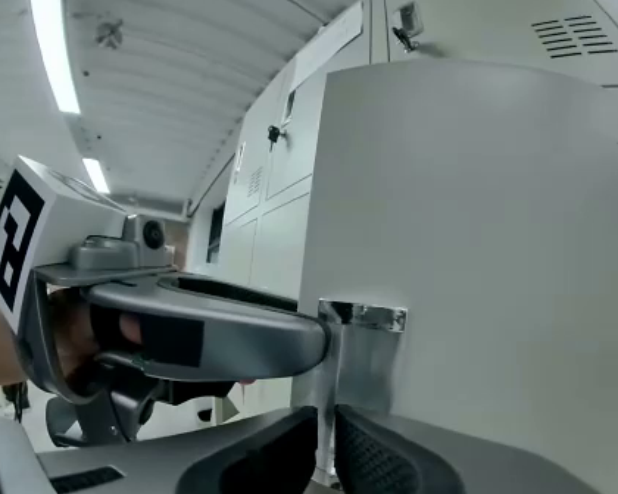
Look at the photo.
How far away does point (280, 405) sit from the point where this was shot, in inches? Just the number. 12.1
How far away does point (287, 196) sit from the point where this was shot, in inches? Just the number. 16.0
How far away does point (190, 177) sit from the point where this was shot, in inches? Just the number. 146.6
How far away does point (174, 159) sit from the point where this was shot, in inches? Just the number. 125.1
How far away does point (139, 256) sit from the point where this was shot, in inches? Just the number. 4.5
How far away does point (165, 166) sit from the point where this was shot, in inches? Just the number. 132.8
